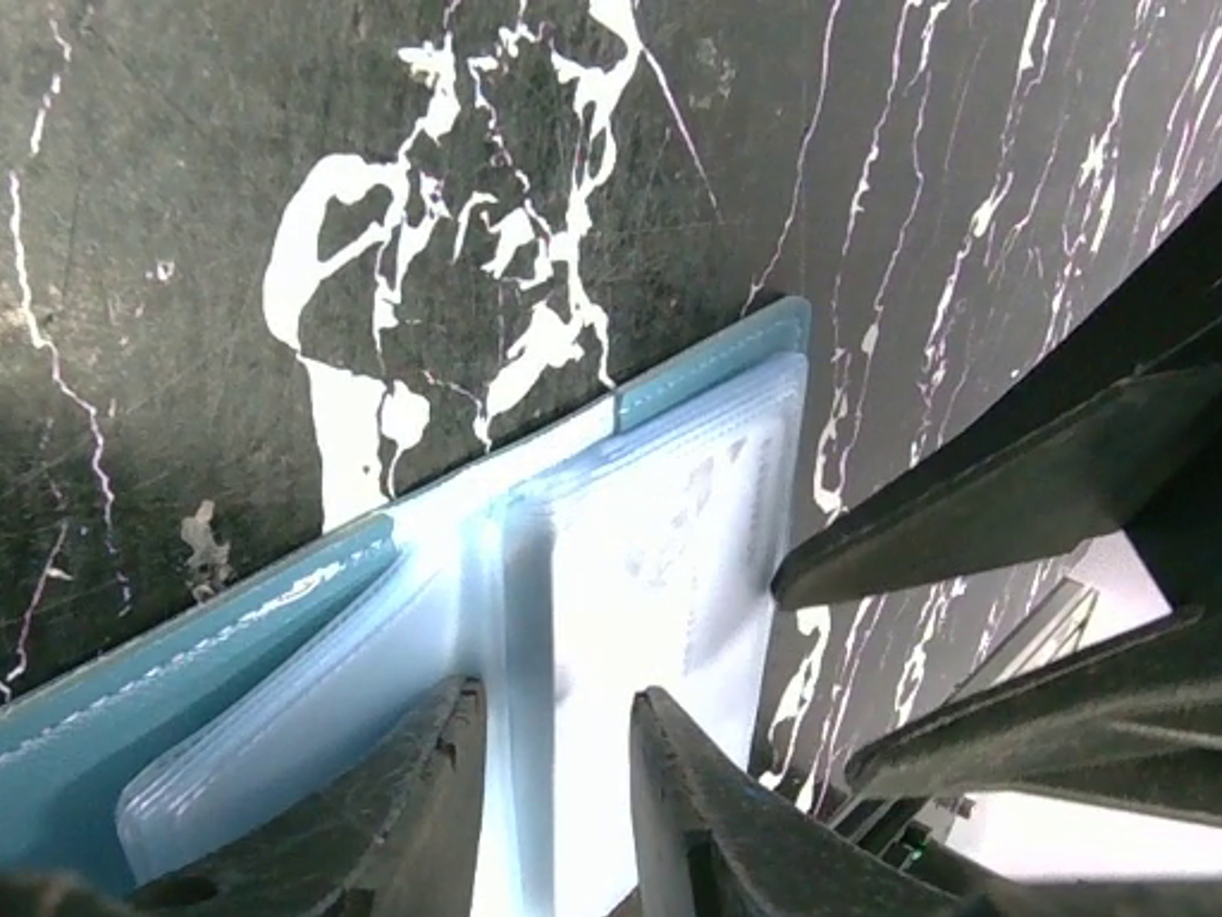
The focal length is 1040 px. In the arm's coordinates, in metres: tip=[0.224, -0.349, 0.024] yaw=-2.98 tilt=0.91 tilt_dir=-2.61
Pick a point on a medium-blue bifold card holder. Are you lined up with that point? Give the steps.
Medium-blue bifold card holder: at (559, 574)
Going straight down, the gripper lands at: (513, 685)
Offset right in the image ≈ 0.007 m
Offset up in the image ≈ 0.017 m
Image right, in the arm's axes = (cos(yaw), sin(yaw)) = (cos(-2.98), sin(-2.98)) = (-0.987, -0.161)
Image up, in the arm's axes = (-sin(yaw), cos(yaw)) = (0.161, -0.987)
Move = offset right × image right + offset up × image up = 0.007 × (-0.987, -0.161) + 0.017 × (0.161, -0.987) = (-0.004, -0.018) m
Target = tip + move = (0.224, -0.349) + (-0.004, -0.018) = (0.220, -0.367) m
Distance to move = √((-0.004)² + (-0.018)²) = 0.018 m
Lined up (within 0.02 m)? 0.018 < 0.02, so yes
